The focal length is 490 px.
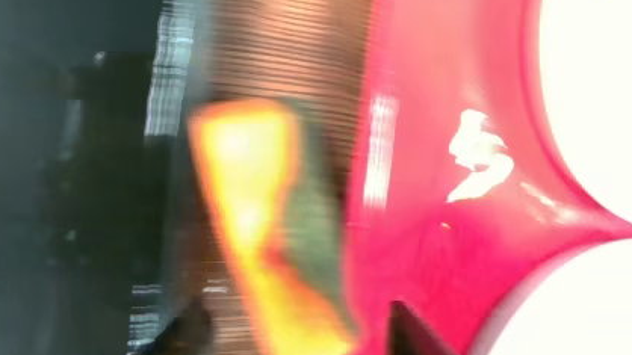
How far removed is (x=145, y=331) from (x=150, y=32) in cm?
10.9

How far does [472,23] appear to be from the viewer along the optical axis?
0.212 m

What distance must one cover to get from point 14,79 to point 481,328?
0.227 m

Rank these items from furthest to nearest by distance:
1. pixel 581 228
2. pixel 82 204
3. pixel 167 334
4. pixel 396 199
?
pixel 581 228, pixel 396 199, pixel 82 204, pixel 167 334

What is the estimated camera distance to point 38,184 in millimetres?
160

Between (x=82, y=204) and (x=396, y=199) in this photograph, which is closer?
(x=82, y=204)

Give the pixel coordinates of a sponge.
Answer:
[265,237]

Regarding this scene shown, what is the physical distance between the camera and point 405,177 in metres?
0.214

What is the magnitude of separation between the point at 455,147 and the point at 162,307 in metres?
0.140

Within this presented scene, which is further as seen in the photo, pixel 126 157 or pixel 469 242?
pixel 469 242

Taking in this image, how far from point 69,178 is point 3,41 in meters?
0.048

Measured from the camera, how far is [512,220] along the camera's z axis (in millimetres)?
240

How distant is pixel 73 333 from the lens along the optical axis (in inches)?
6.80

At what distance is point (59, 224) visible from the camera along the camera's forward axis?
0.541 ft

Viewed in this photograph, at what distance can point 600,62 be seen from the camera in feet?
0.775

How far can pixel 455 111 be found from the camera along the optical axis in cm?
21.7

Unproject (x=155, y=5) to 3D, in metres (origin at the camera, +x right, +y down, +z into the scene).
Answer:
(-0.055, -0.059, 0.163)

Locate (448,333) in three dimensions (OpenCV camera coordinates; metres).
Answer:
(0.063, 0.074, 0.239)
